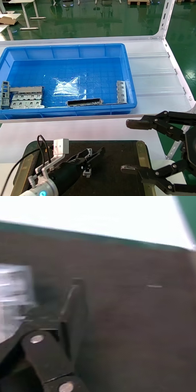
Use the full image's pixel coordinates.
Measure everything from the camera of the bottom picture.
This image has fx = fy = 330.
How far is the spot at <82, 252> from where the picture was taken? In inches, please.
~12.9 inches

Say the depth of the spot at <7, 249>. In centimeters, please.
~29.4 centimeters

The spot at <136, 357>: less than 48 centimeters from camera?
Yes

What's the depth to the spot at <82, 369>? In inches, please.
~10.6 inches

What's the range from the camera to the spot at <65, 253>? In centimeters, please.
~31.8 centimeters

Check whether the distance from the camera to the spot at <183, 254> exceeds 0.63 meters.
No

